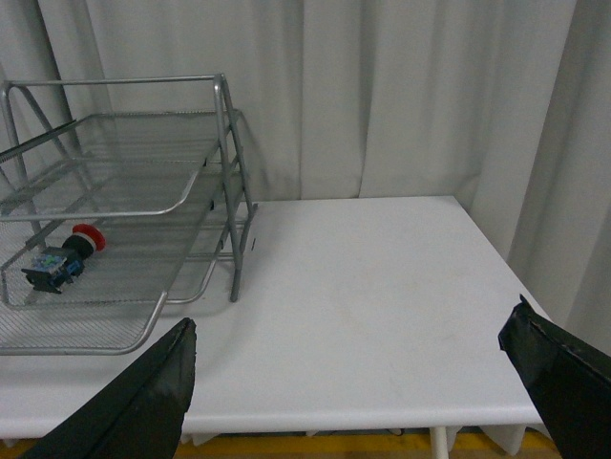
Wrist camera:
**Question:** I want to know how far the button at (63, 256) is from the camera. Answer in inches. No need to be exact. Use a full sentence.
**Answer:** The depth of the button at (63, 256) is 19 inches.

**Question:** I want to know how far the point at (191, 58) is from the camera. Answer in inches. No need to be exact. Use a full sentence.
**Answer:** The depth of the point at (191, 58) is 23 inches.

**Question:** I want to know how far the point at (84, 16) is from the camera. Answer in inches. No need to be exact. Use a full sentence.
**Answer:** The depth of the point at (84, 16) is 23 inches.

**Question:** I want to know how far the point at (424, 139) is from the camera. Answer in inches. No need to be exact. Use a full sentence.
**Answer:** The depth of the point at (424, 139) is 27 inches.

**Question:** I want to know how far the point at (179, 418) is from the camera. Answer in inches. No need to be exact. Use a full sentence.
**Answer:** The depth of the point at (179, 418) is 3 inches.

